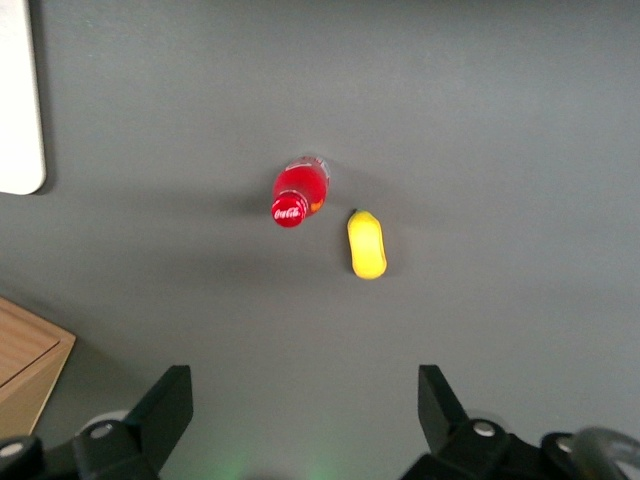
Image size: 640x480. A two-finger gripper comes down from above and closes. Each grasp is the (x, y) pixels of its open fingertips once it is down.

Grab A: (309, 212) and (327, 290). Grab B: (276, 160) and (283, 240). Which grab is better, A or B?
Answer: B

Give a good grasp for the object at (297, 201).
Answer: [[265, 181], [325, 211]]

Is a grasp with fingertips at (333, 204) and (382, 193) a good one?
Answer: No

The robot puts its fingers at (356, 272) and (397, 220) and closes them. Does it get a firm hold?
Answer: No

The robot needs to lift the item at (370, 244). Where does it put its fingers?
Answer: [[342, 246], [389, 237]]

